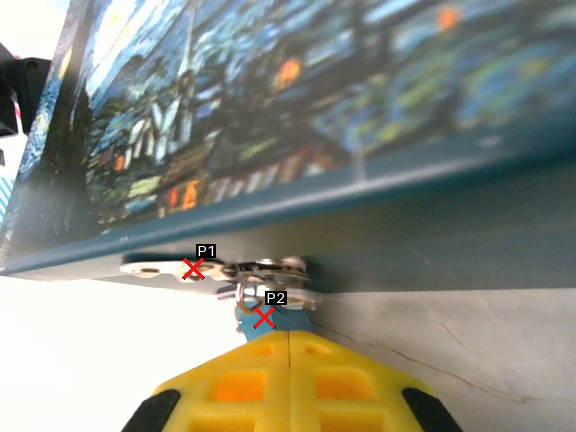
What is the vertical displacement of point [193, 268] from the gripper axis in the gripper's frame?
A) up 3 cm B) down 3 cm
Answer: A
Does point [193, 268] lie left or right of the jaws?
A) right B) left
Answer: B
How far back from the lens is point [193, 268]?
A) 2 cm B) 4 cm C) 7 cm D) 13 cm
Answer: C
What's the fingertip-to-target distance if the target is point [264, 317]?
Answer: 1 cm.
